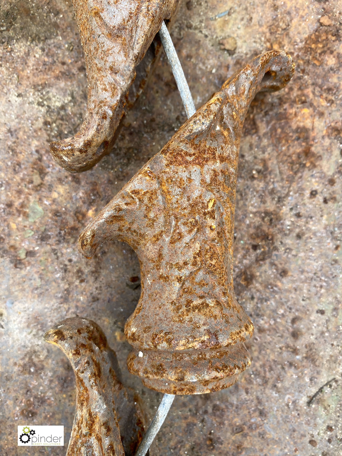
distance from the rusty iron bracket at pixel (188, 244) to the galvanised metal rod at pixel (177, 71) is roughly 4.0 inches
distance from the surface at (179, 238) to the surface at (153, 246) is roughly 0.6 inches
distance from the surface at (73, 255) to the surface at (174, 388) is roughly 4.0 inches
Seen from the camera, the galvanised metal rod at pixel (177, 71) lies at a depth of 10.7 inches.
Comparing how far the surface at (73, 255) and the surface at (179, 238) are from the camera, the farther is the surface at (73, 255).
